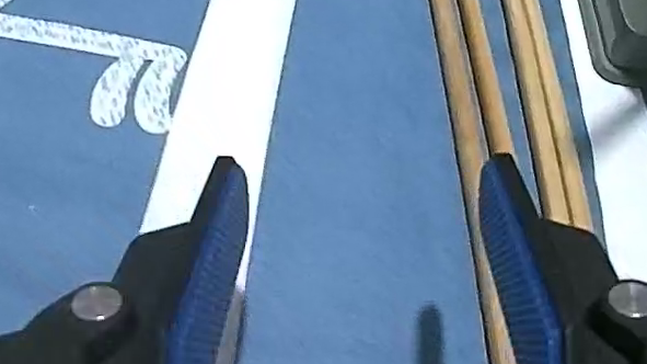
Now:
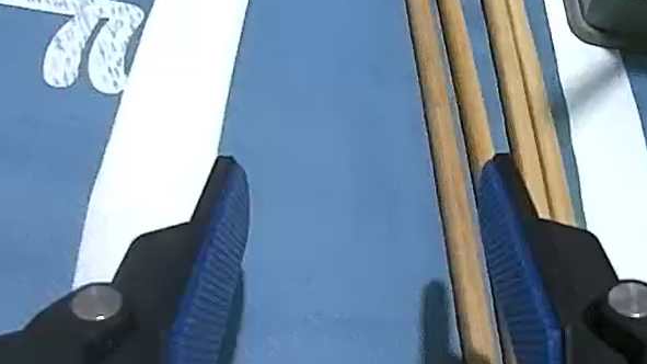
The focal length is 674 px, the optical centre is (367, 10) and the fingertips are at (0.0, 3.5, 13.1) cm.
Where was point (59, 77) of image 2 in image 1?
[106, 116]
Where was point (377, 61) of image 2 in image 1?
[410, 102]
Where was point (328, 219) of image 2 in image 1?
[362, 251]
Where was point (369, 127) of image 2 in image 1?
[402, 164]
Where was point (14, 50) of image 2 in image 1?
[61, 90]
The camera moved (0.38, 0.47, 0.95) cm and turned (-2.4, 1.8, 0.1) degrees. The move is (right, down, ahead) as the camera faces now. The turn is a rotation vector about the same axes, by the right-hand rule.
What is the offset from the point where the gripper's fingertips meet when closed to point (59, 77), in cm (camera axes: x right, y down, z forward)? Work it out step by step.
Same point in image 1: (106, 116)
Lens distortion: too large to triangulate
Depth by eye ≈ 17.2 cm
Right of the camera ≈ -8.5 cm
Down from the camera ≈ 1.9 cm
From the fingertips = (right, down, depth) - fingertips = (-8.5, 1.9, 17.2) - (0.0, 3.5, 13.1) = (-8.5, -1.6, 4.1) cm
Between the fingers? no
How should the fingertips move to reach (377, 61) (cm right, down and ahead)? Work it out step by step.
Same point in image 1: (410, 102)
Lens distortion: small
Without the rotation = (410, 102) rotated by (2.4, -1.8, -0.1) degrees = (389, 73)
Parallax in x = 389 - 377 = 12 px
Pixels from centre = 389 - 367 = 22 px
Depth = (focal length · move right - pixels from centre · move ahead) / parallax = (674 · 0.38 - 22 · 0.95) / 12 = (256.12 - 20.9) / 12 = 235.22 / 12 = 19.6 cm
Right of the camera = (x - centre x) · depth / focal length = (377 - 367) · 19.6 / 674 = 0.3 cm
Down from the camera = (y - centre y) · depth / focal length = (61 - 10) · 19.6 / 674 = 1.5 cm
From the fingertips = (right, down, depth) - fingertips = (0.3, 1.5, 19.6) - (0.0, 3.5, 13.1) = (0.3, -2.0, 6.5) cm
Between the fingers? no
